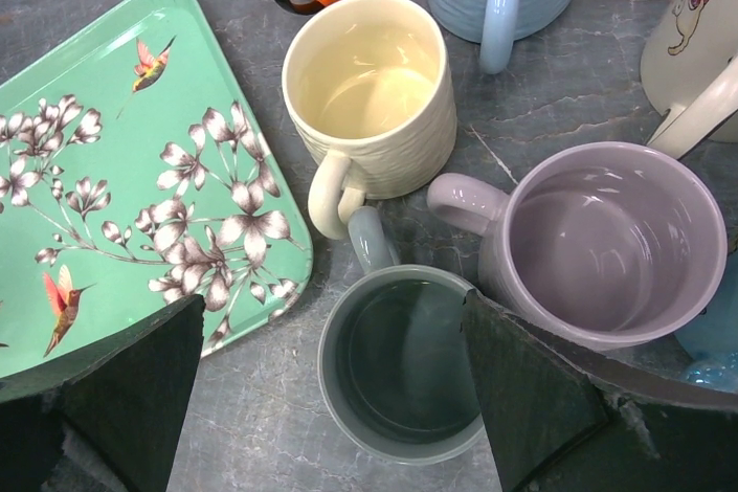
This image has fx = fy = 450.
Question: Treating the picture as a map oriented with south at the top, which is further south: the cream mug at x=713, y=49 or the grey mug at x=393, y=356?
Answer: The cream mug

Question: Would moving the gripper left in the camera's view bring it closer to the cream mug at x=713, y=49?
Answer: No

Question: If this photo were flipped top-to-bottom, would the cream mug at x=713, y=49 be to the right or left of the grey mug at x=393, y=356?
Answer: Right

